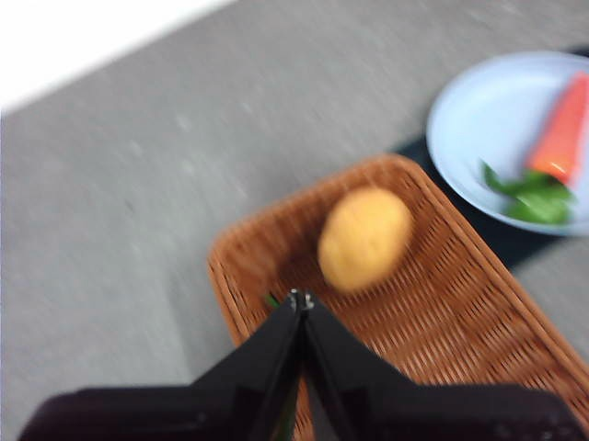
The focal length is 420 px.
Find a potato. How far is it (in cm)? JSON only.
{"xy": [364, 238], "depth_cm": 32.4}
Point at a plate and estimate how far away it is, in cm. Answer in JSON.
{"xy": [488, 117], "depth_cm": 43.4}
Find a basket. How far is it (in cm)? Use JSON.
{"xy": [451, 317], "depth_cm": 33.9}
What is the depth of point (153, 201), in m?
0.47
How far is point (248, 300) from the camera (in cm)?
34.8
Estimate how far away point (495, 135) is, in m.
0.42
